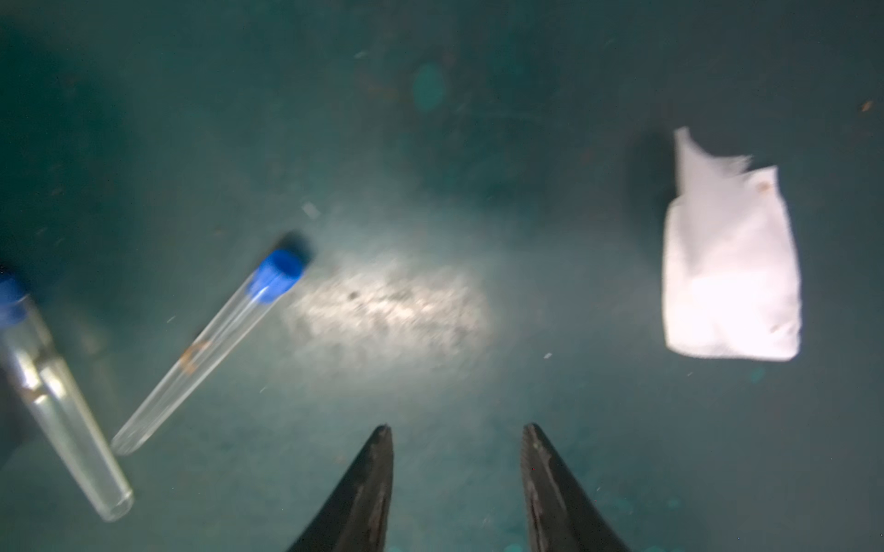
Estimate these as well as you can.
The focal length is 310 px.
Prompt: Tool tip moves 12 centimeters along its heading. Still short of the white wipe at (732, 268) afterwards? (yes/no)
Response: no

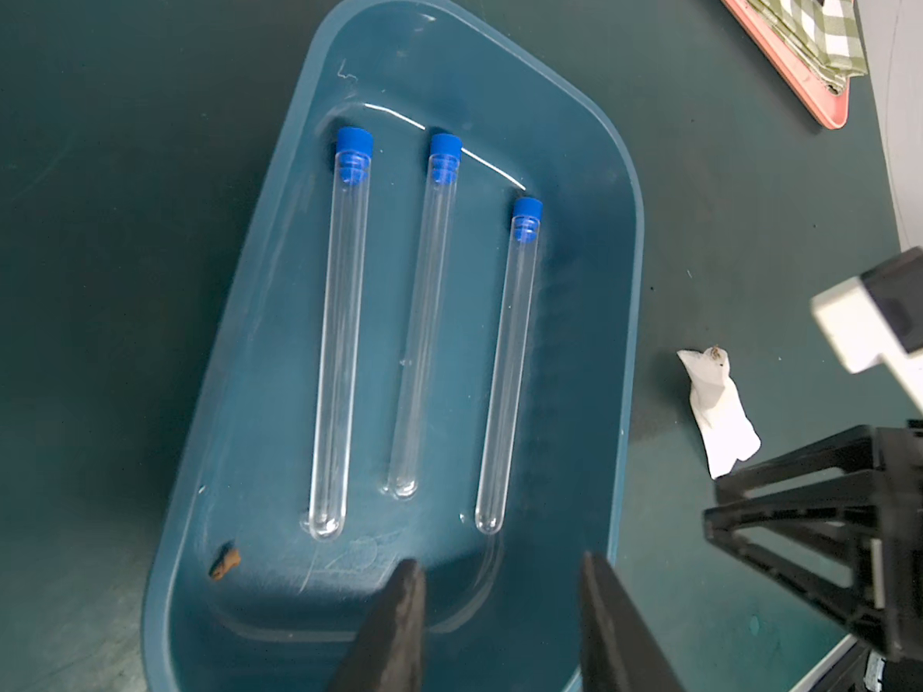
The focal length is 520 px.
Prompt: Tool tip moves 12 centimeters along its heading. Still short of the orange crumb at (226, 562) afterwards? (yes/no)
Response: no

